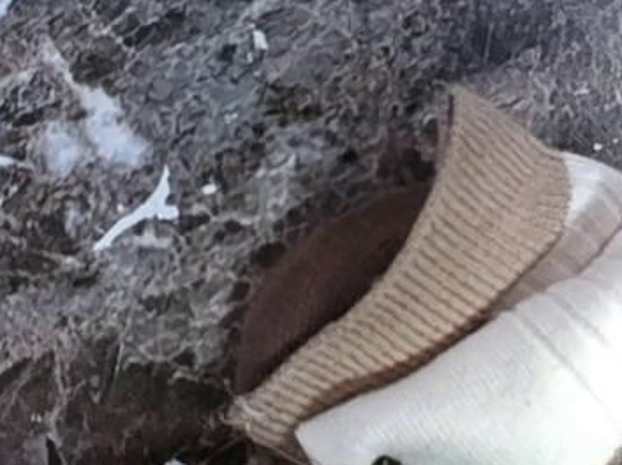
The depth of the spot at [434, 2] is 4.5 inches.
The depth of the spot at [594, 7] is 5.0 inches.
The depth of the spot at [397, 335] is 3.5 inches.
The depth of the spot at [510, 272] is 3.6 inches.
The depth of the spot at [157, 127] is 4.0 inches.
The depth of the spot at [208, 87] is 4.0 inches.
